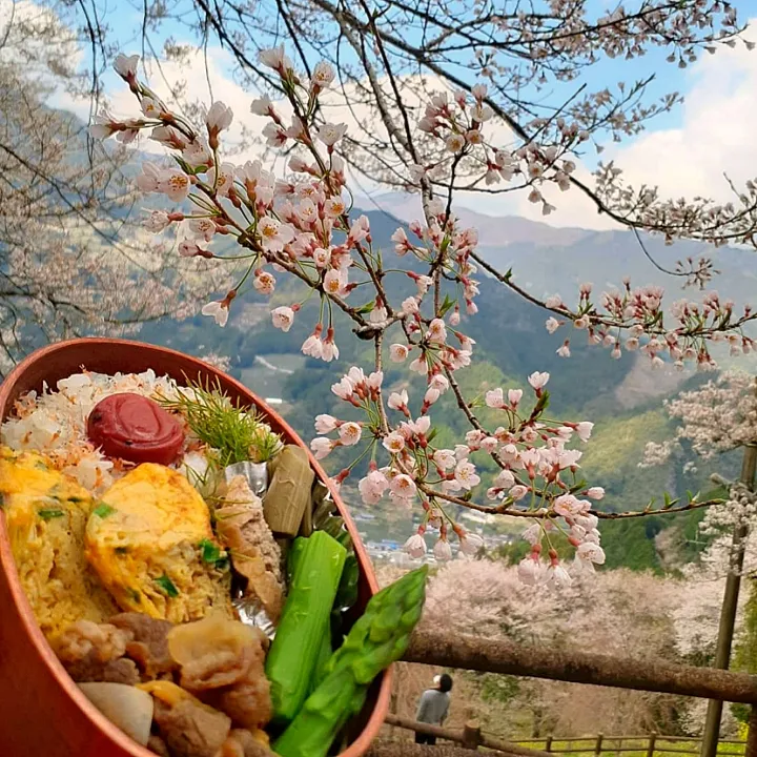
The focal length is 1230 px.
**Question:** Need to know how long the green asparagus spear at pixel [304, 623] is before moving on. Reply in plain English.
**Answer:** around 57 mm

**Question:** How wide is the green asparagus spear at pixel [304, 623] where the fingers would close on it? Reply in plain English.
**Answer:** I'd estimate 14 mm.

**Question:** Can you tell me which is farther away, the green herb sprig at pixel [224, 424] or the green asparagus spear at pixel [304, 623]? Reply in plain English.
**Answer:** The green herb sprig sits farther back.

